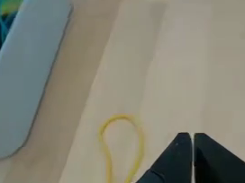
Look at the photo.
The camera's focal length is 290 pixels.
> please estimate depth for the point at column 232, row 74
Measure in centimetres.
19.7cm
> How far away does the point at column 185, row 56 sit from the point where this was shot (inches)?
8.7in
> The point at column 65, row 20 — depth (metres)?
0.292m
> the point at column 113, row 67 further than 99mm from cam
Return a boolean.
true
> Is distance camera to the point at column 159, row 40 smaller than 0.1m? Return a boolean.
false
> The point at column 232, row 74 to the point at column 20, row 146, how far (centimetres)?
16.9cm
